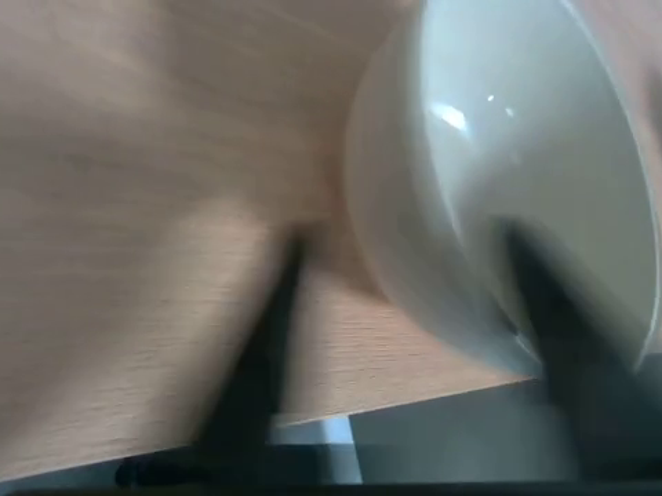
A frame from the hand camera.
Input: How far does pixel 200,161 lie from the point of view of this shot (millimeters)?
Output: 146 mm
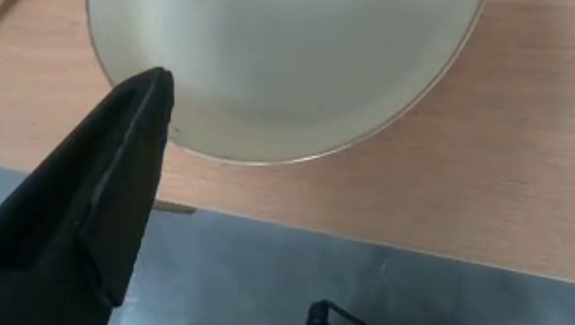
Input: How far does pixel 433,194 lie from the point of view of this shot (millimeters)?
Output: 225 mm
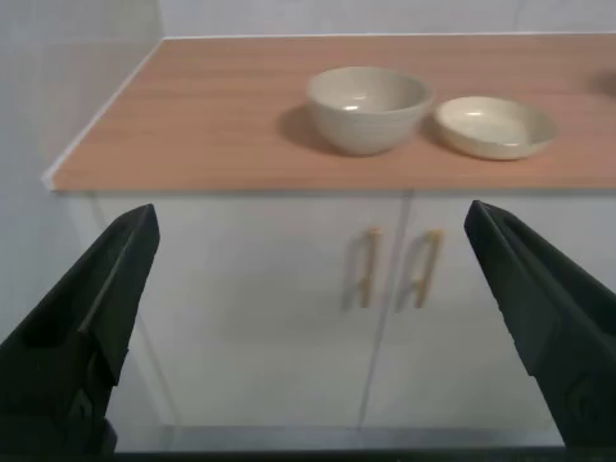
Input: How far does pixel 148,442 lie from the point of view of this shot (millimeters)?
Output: 797 mm
